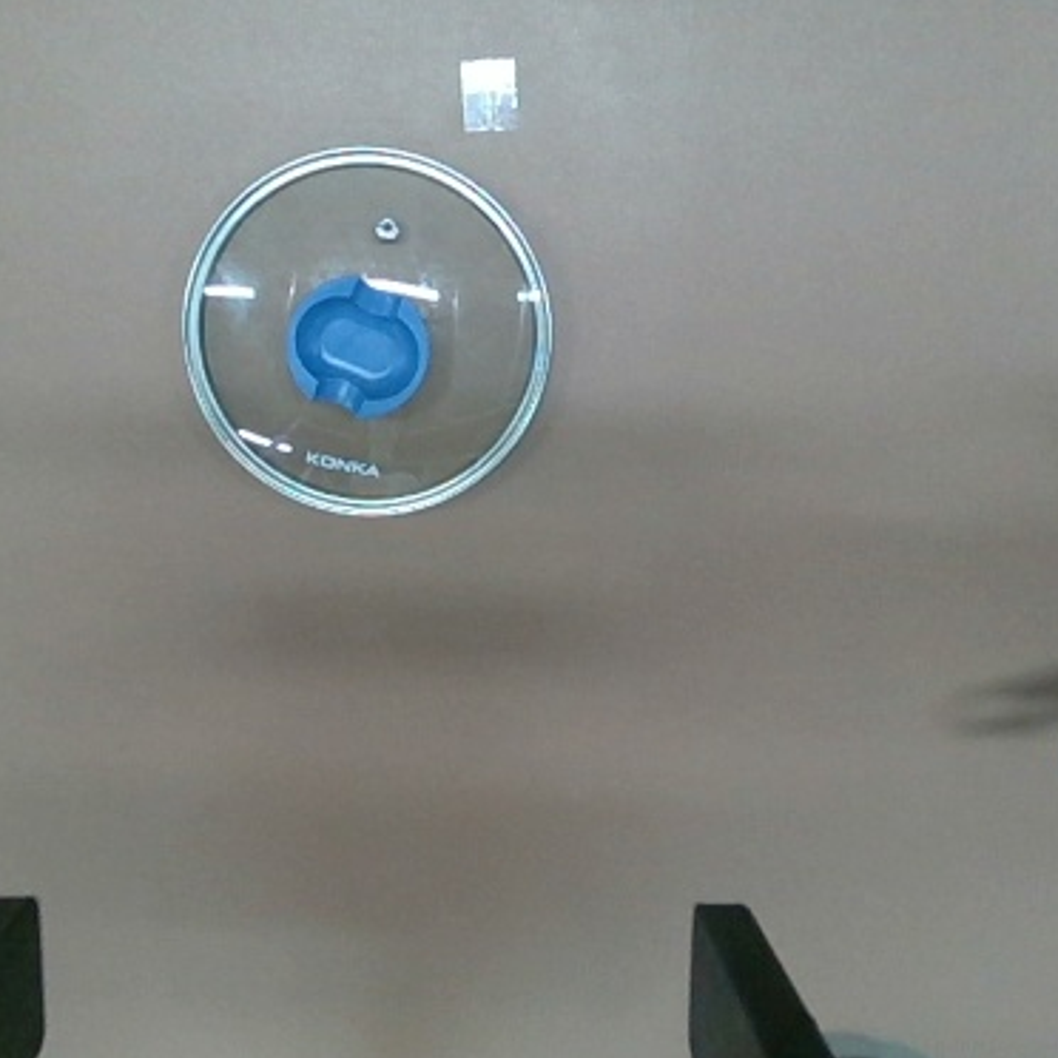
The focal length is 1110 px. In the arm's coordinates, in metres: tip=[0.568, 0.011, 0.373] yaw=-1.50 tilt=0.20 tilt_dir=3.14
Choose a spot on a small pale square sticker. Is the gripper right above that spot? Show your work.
Small pale square sticker: at (496, 95)
Going straight down, the gripper lands at: (428, 414)
Gap right in the image ≈ 0.034 m
Gap up in the image ≈ 0.143 m
Image right, in the arm's axes = (cos(yaw), sin(yaw)) = (cos(-1.50), sin(-1.50)) = (0.071, -0.997)
Image up, in the arm's axes = (-sin(yaw), cos(yaw)) = (0.997, 0.071)
Move = gap right * image right + gap up * image up = 0.034 * (0.071, -0.997) + 0.143 * (0.997, 0.071) = (0.145, -0.024) m
New position = tip + move = (0.568, 0.011) + (0.145, -0.024) = (0.713, -0.013) m
Distance to move = sqrt(0.145^2 + (-0.024)^2) = 0.147 m
Lined up (within 0.02 m)? 0.147 >= 0.02, so no
